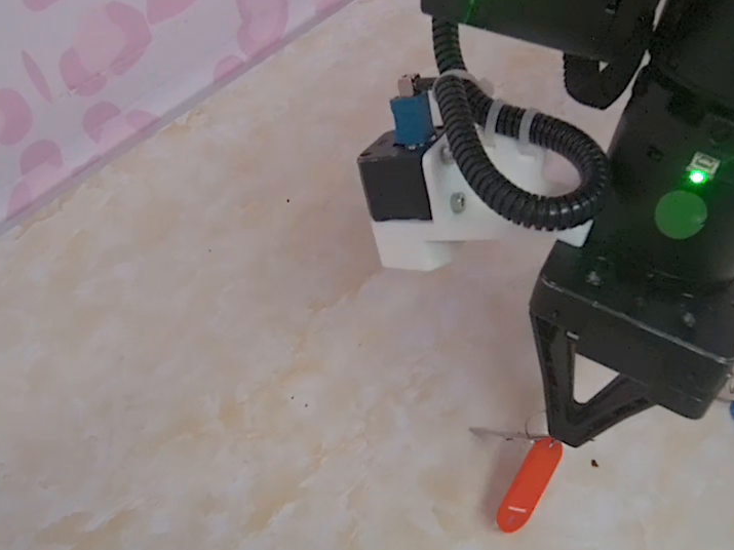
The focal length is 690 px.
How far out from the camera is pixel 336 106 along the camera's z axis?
1.801ft

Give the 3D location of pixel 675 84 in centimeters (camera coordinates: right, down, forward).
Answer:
(8.9, -5.0, 20.0)

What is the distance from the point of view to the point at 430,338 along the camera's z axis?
15.69 inches

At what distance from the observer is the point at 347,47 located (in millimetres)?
598

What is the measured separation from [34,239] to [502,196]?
0.39m

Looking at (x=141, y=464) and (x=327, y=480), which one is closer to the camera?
(x=327, y=480)

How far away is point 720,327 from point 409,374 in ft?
0.64

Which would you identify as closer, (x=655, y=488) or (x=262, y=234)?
(x=655, y=488)

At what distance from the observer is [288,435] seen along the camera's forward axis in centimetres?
37.1

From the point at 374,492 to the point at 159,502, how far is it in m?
0.11

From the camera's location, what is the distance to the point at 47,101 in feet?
1.75

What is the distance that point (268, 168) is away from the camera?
1.683 ft

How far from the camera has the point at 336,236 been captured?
46.1 centimetres

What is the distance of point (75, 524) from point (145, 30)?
361 mm

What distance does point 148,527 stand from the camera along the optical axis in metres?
0.35

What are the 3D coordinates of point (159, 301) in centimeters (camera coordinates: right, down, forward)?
(-13.0, 1.8, 44.6)

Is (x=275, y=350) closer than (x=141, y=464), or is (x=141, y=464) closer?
(x=141, y=464)
